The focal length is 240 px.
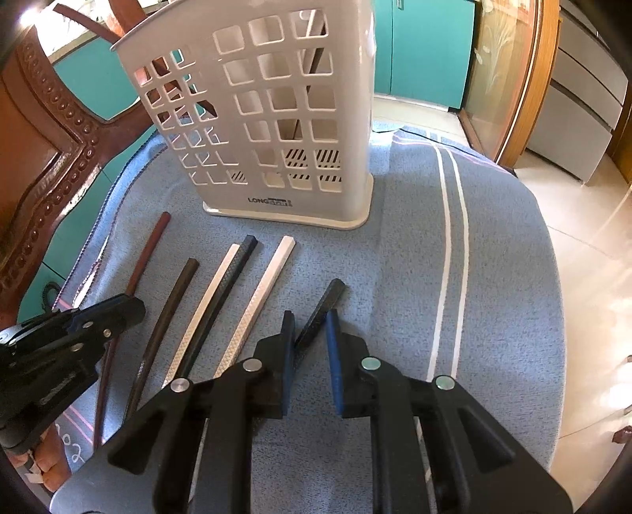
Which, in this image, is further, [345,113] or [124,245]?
[124,245]

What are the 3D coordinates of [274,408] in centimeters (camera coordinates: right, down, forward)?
(-1.2, 4.8, 6.6)

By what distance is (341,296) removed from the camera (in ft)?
0.44

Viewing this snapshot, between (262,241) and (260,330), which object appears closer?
(260,330)

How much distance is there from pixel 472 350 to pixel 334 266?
0.10 metres

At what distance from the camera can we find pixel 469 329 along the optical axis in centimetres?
11.1

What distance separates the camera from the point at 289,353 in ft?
0.30

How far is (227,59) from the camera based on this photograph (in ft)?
0.25

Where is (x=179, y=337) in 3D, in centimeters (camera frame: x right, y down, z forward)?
(-8.5, 5.1, 13.4)

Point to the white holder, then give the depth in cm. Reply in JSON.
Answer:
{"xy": [269, 119], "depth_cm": 10.4}

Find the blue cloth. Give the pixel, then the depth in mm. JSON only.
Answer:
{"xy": [494, 257], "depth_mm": 127}

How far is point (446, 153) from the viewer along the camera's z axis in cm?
18.2

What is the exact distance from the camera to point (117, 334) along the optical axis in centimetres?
11.2

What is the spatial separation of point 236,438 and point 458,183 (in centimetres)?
20.5

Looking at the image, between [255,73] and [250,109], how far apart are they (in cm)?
2.2

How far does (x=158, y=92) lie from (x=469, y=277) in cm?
21.2

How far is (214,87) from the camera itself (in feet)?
0.29

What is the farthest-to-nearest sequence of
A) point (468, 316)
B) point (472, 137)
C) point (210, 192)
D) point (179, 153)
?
point (472, 137) > point (210, 192) > point (179, 153) > point (468, 316)

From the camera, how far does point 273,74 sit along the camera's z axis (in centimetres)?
8.3
